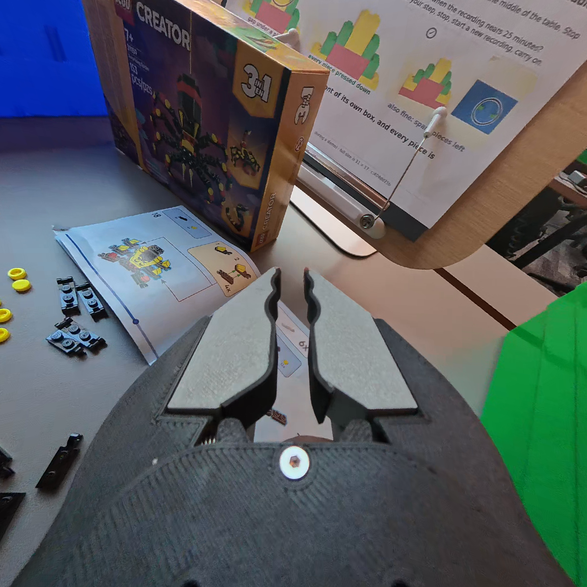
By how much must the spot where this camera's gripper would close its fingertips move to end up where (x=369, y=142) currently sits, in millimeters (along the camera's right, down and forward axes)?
(64, -112, 53)

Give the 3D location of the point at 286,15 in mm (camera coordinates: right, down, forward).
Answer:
(-6, -245, 217)

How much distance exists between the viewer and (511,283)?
0.364 metres

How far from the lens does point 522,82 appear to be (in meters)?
0.163

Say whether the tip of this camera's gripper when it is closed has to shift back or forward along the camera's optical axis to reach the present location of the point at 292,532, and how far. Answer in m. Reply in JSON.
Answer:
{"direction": "back", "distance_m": 0.112}

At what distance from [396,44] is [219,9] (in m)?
0.130

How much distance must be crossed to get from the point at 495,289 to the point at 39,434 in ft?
1.521

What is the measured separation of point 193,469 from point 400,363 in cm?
6.2

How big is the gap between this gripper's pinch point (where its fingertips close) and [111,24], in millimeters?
230

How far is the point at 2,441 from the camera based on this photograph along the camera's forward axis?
0.116 metres

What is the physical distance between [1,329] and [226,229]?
0.529 feet

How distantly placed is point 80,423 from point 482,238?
0.283 meters

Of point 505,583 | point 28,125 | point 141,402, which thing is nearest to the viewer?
point 505,583

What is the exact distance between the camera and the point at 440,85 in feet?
0.593

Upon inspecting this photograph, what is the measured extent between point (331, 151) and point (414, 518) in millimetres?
241

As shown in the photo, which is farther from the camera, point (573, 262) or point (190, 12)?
point (573, 262)

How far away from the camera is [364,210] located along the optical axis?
0.650 ft

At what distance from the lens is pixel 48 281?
0.166 metres

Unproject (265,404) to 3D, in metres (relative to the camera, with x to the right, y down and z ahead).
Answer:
(-0.008, 0.033, 0.073)

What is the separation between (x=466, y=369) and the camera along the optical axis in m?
0.234

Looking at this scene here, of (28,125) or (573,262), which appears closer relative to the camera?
(28,125)

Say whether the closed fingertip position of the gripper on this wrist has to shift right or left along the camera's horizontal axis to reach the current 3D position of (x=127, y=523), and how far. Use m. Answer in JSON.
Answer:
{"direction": "left", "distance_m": 0.028}

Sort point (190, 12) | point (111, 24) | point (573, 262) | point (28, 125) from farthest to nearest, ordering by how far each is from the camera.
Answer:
point (573, 262)
point (28, 125)
point (111, 24)
point (190, 12)

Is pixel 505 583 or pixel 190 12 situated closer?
pixel 505 583

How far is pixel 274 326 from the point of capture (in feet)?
0.300

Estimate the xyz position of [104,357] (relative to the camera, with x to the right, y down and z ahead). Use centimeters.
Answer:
(-11.5, 3.9, 14.9)

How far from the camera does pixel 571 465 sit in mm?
114
